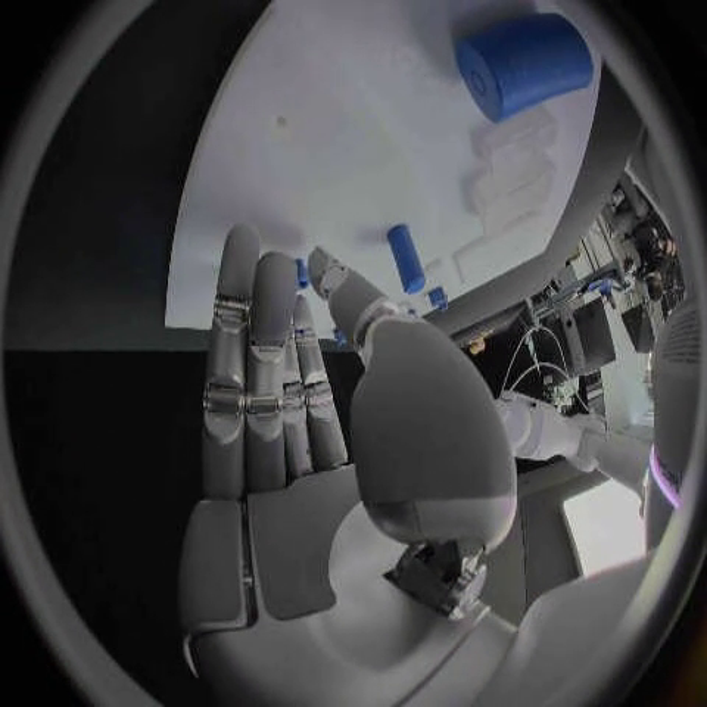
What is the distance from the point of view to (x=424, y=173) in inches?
3.93

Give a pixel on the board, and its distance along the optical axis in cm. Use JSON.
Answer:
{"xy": [340, 149], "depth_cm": 7.9}

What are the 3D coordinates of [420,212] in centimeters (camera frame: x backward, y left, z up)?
(-13.1, -5.5, 8.5)

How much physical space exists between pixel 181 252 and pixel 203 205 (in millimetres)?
36

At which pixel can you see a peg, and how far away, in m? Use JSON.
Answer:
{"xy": [405, 257], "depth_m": 0.119}

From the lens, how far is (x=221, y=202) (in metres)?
0.080

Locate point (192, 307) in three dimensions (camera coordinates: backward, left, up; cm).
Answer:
(-14.2, 13.7, 3.2)

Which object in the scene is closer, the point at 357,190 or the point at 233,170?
the point at 233,170

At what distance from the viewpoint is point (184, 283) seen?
4.56 inches

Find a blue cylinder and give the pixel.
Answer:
(523, 67)

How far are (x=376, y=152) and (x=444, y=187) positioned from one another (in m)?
0.060

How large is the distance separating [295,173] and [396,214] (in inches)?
3.08

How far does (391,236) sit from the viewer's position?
12.7cm

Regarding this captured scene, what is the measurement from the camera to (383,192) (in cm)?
11.0

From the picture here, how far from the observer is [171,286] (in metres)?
0.111

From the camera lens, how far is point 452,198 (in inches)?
4.76

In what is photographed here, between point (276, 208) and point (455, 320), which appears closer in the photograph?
point (276, 208)

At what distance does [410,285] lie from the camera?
0.388 feet

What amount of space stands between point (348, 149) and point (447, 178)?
7.2 cm
